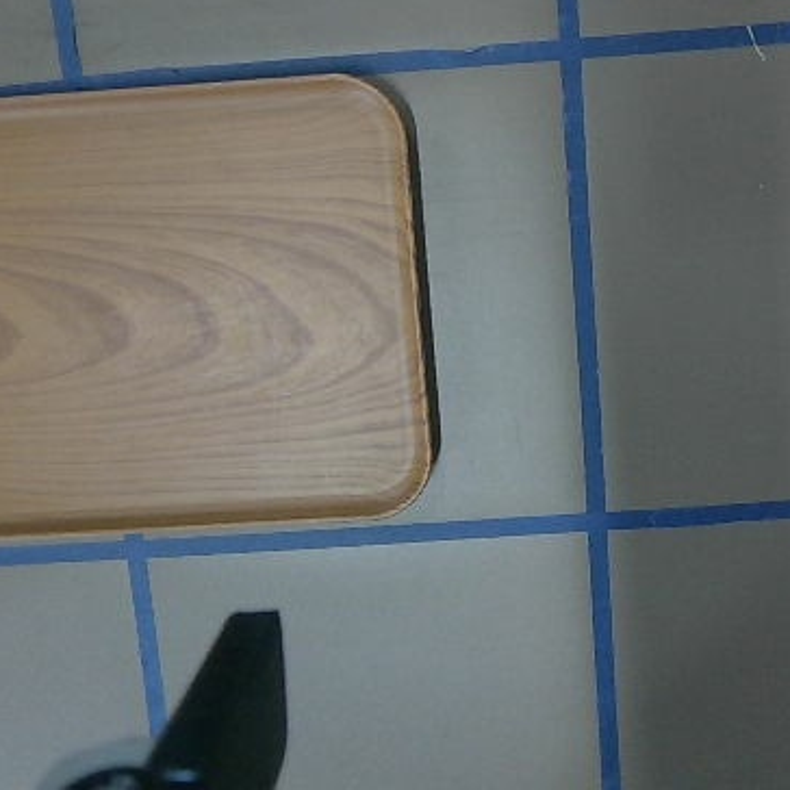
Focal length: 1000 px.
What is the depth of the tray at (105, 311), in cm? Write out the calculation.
Actual size ~ 22.0 cm
Opposite edges: (101, 94), (130, 527)
Apparent size = sqrt((130 - 101)**2 + (527 - 94)**2) = 434 px
Distance = focal length * actual size / apparent size = 1000 * 22.0 / 434 = 50.7 cm
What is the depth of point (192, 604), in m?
0.524
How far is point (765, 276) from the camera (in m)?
0.492
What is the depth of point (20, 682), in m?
0.534
